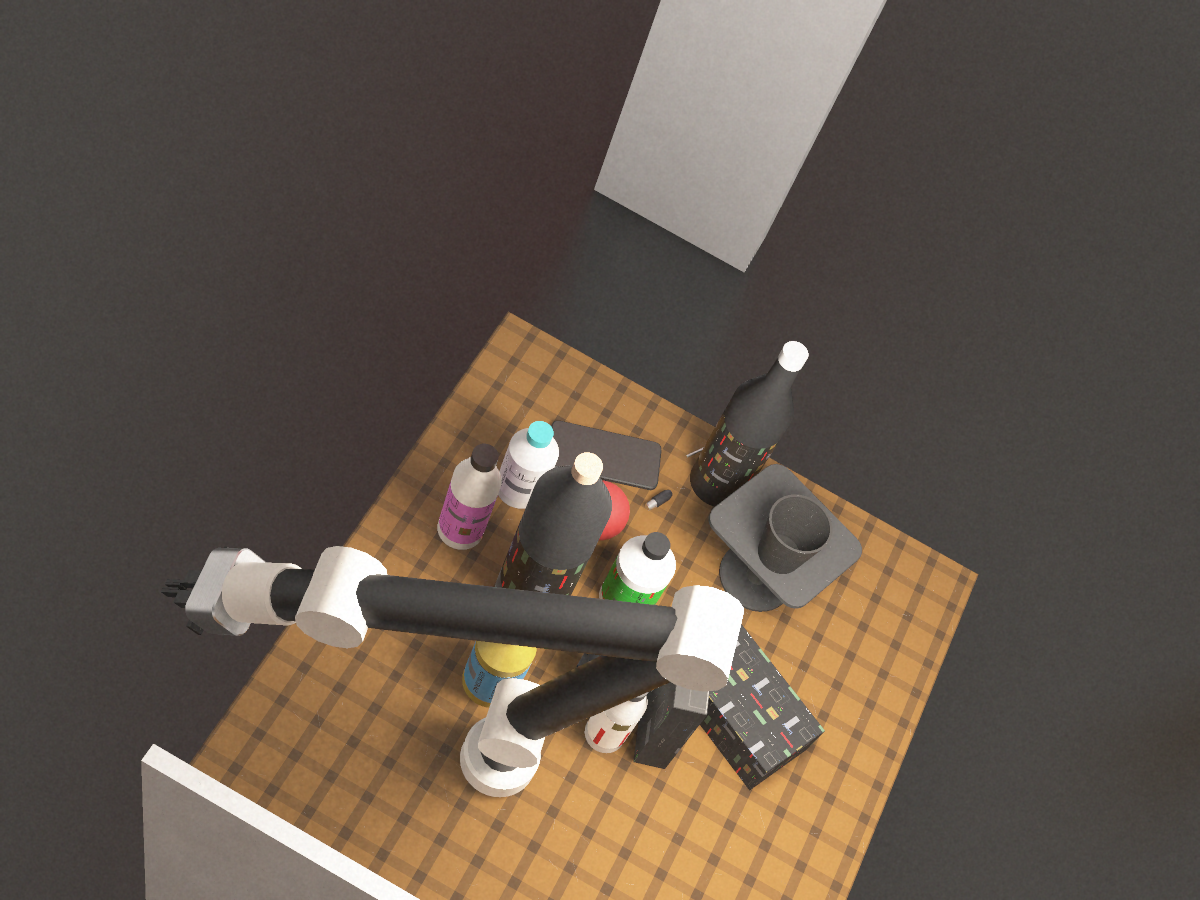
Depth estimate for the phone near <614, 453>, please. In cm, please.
202
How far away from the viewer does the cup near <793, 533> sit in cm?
187
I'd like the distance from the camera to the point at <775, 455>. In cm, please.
320
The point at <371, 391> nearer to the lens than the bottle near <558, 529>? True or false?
False
